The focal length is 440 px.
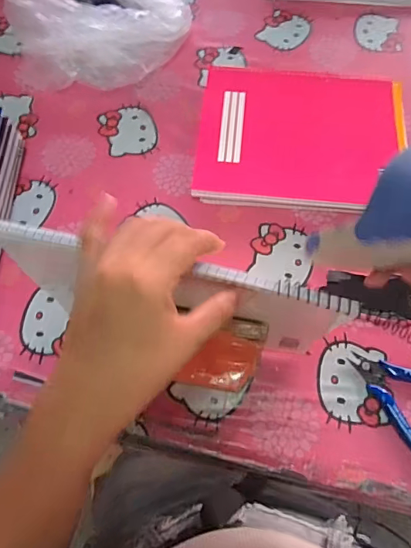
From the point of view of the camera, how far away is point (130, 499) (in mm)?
543

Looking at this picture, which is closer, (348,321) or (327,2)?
(348,321)

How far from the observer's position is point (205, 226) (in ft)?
1.722

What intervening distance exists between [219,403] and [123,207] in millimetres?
251

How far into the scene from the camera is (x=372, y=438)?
44.4 centimetres

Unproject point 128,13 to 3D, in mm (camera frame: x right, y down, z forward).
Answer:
(-102, -347, 554)

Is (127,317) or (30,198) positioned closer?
(127,317)

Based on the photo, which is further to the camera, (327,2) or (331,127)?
(327,2)

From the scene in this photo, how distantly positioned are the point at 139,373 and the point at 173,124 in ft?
1.361

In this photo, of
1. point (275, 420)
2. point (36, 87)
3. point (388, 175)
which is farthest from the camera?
point (36, 87)

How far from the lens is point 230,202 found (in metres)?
0.534

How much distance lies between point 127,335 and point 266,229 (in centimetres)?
31.6

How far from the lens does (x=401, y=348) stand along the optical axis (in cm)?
47.2

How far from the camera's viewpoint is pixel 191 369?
462 millimetres

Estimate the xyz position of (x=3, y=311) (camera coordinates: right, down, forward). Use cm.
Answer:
(-21.8, 3.7, 48.9)

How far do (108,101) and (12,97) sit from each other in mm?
136

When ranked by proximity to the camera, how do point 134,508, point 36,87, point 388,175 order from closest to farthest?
point 388,175 → point 134,508 → point 36,87

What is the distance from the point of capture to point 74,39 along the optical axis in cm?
53.9

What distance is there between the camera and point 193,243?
262 millimetres

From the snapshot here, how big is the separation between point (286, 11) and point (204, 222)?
0.386 metres

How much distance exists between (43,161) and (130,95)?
0.151 m

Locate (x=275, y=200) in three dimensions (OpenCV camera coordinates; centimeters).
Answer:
(8.6, -9.2, 53.2)

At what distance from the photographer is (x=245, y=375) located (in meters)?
0.461
